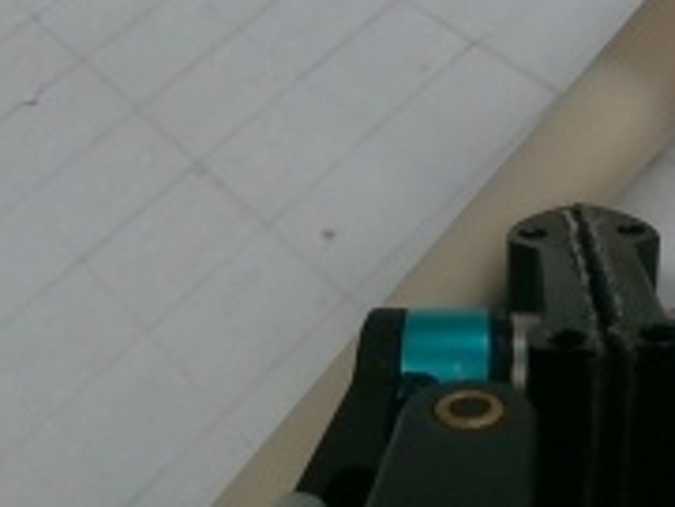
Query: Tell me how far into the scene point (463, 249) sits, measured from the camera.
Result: approx. 10.1cm
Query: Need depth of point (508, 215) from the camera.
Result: approx. 9.8cm
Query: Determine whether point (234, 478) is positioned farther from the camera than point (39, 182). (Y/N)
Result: N
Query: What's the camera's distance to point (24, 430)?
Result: approx. 12.5cm
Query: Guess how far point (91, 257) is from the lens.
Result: approx. 13.8cm
